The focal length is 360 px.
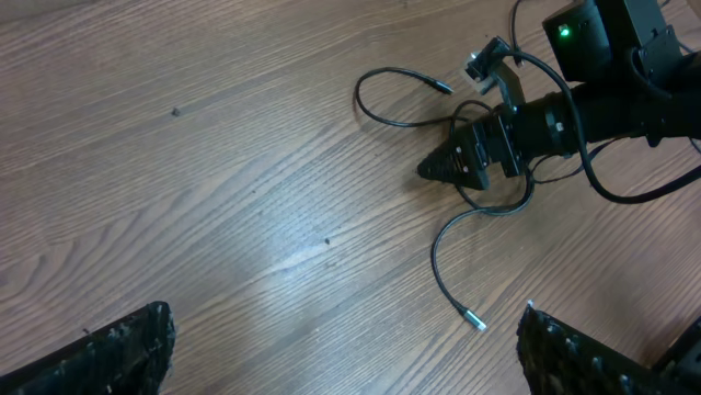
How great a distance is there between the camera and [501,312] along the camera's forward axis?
443mm

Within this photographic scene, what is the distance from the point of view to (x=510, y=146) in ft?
1.13

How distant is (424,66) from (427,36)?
52 mm

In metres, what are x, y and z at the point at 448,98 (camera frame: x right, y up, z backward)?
(0.136, 0.140, -0.500)

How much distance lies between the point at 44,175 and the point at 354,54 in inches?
15.01

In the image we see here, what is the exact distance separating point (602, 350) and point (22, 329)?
44.9cm

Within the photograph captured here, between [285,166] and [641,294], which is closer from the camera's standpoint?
[285,166]

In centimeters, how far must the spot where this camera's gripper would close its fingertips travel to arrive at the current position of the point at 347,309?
31.9

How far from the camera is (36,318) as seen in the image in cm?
33.3

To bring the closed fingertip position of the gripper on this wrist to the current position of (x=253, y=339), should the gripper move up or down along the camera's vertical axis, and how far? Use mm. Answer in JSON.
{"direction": "down", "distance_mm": 114}

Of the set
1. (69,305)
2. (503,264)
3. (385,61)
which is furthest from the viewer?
(385,61)

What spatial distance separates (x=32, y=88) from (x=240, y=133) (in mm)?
219

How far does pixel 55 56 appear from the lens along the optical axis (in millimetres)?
392

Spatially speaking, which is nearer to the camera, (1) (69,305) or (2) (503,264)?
(1) (69,305)

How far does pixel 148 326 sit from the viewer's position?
8.3cm

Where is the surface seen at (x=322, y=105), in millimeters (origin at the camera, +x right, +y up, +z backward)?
(-37, 117, -453)

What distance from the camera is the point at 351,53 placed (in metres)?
0.48

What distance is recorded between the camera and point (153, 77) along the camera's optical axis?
411mm

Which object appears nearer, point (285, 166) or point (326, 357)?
point (326, 357)

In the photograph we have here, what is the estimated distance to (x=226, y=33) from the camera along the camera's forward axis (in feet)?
1.46

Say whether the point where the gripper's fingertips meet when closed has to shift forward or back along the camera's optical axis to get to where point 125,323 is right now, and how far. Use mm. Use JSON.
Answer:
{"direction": "back", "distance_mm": 18}

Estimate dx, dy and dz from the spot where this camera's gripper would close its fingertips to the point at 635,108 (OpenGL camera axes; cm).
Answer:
(22.7, 10.5, -18.5)

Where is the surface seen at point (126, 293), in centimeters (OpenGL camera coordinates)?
(-22.6, -9.6, -35.4)

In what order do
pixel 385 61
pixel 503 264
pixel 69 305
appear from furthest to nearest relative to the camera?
pixel 385 61
pixel 503 264
pixel 69 305

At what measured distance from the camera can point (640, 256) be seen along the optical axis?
51.3cm

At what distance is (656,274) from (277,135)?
57.0 cm

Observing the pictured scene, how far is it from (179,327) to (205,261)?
2.71 inches
